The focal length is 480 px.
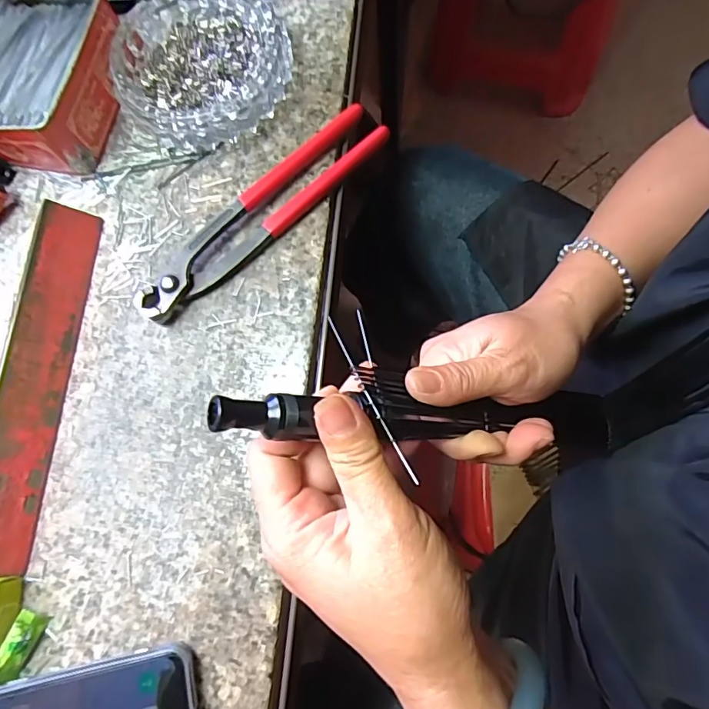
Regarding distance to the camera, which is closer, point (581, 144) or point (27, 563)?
point (27, 563)

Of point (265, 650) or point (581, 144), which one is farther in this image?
point (581, 144)

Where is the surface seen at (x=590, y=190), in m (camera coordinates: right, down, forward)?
(0.576, -0.401, 1.178)

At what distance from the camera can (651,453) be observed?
10.76 inches

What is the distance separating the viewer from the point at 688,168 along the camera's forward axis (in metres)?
0.282

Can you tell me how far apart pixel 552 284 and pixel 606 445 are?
0.138 meters

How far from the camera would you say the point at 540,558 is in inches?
16.54

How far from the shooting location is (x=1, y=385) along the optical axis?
0.947 feet

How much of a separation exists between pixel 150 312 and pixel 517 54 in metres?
1.245

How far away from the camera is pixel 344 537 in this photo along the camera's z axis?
179 millimetres

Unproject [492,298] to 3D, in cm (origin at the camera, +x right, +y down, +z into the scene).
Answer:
(13.2, -5.3, 46.2)

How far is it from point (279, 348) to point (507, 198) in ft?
0.920

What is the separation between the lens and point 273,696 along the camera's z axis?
25.8 cm

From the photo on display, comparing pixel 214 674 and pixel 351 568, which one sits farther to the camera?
pixel 214 674

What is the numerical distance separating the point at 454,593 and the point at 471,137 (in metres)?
1.275

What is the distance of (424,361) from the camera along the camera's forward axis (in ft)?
0.830

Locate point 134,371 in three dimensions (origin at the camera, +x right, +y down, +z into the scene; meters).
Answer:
(-0.141, 0.011, 0.310)

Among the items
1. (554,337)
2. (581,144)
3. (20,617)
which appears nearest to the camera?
(554,337)

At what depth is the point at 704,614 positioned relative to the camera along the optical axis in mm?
204

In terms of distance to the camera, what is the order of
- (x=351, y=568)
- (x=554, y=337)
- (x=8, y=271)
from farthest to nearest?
(x=8, y=271), (x=554, y=337), (x=351, y=568)

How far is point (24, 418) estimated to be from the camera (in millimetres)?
293

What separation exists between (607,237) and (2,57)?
1.396ft

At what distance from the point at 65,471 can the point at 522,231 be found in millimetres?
406
